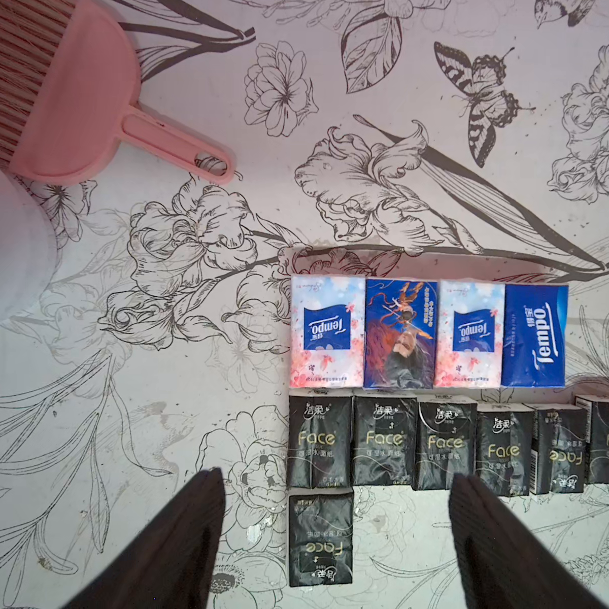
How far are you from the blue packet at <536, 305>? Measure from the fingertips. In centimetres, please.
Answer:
22.0 centimetres away.
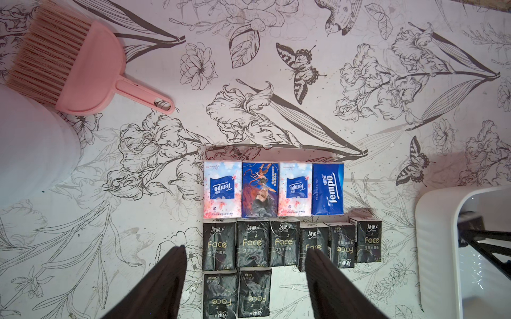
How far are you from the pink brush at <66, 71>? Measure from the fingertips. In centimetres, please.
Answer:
31.5 centimetres away.
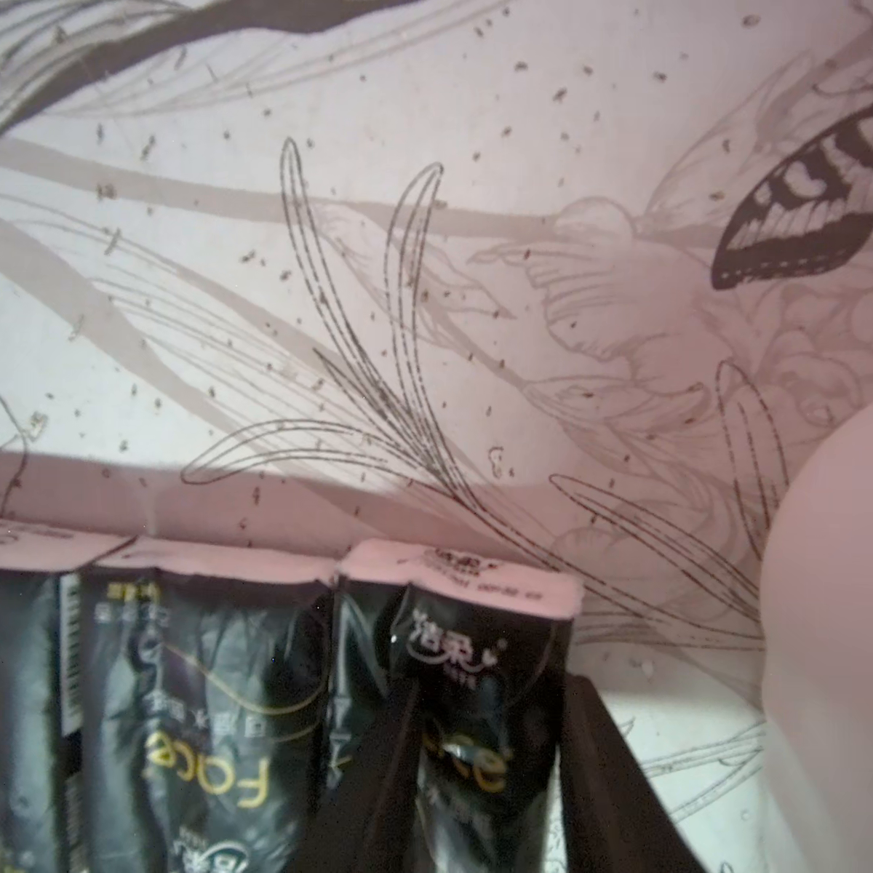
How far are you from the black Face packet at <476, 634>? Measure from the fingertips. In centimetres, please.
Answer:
2.0 centimetres away.
